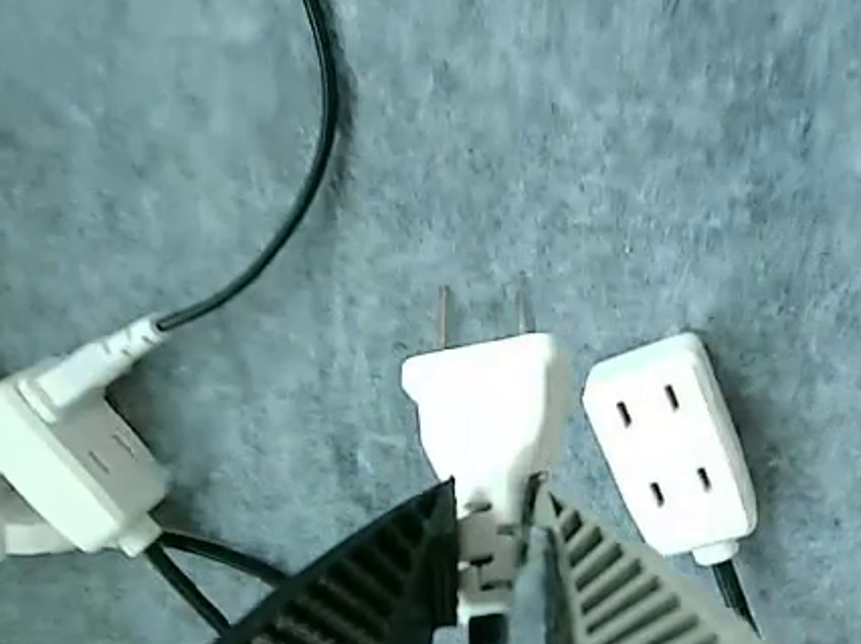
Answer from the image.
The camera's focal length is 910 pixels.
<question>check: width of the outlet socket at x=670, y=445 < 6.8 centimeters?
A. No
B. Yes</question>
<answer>B</answer>
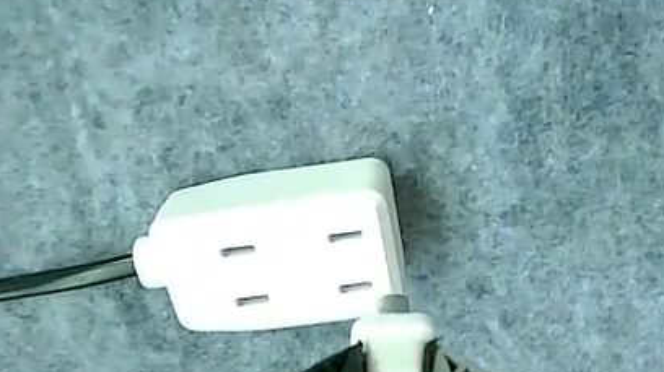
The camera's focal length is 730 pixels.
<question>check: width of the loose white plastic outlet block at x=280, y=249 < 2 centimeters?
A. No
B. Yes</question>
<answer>A</answer>
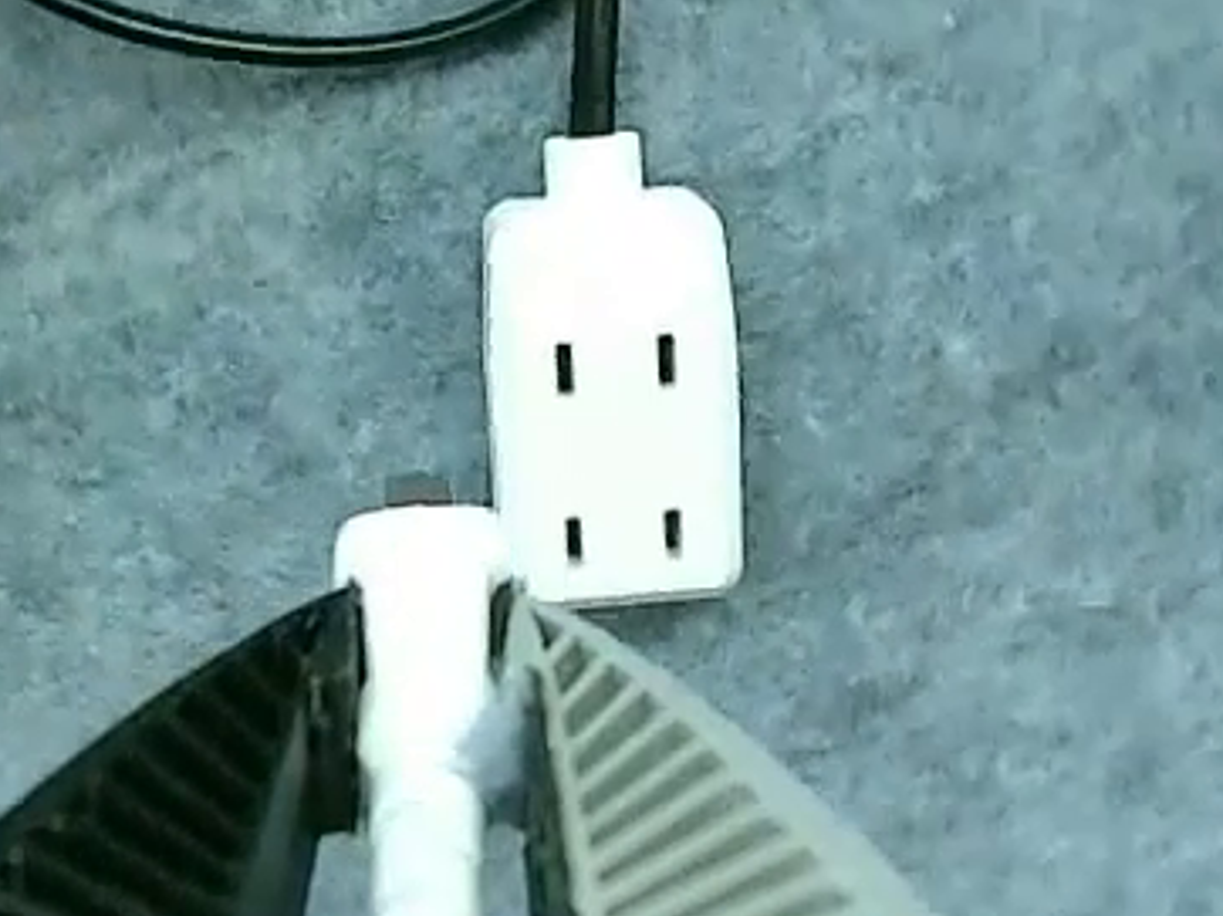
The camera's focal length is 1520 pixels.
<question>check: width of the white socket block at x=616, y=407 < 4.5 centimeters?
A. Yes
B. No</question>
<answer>A</answer>
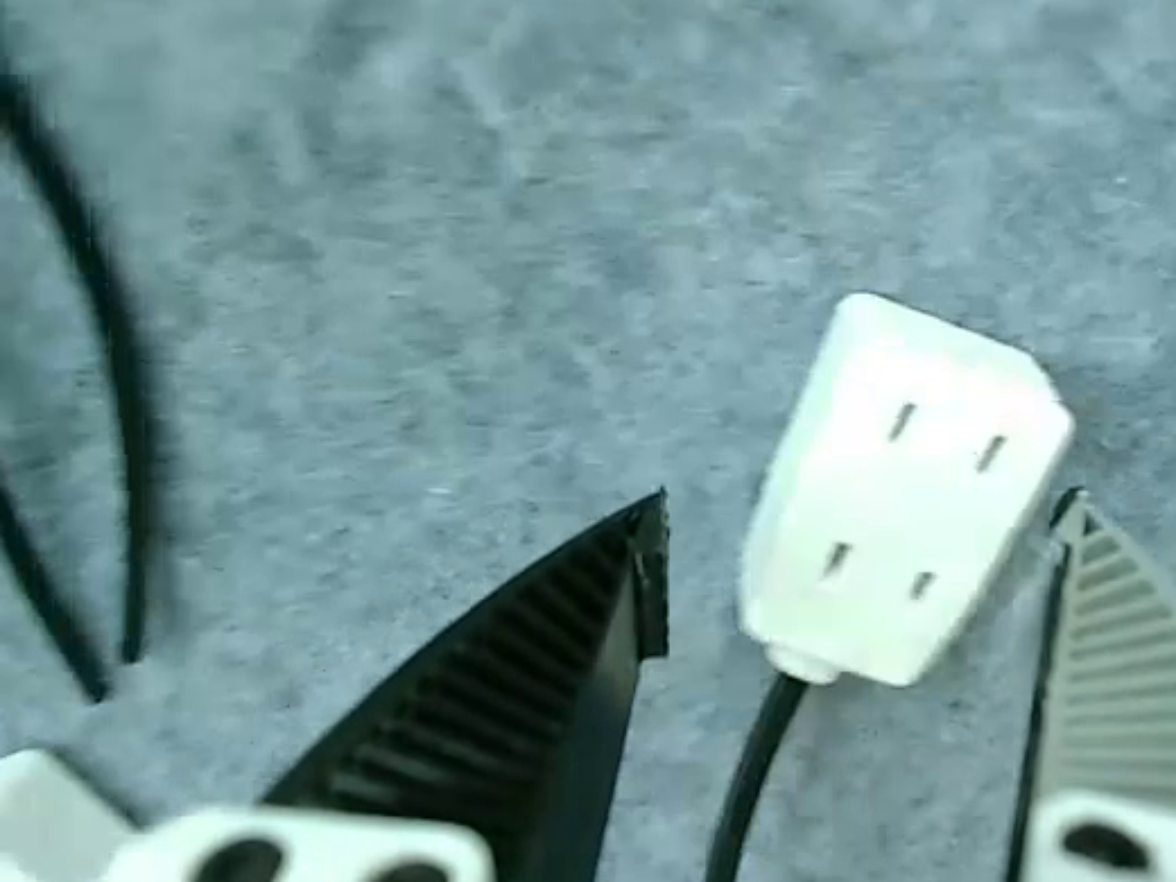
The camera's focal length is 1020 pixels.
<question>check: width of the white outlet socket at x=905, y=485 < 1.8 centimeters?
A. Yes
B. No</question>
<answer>B</answer>
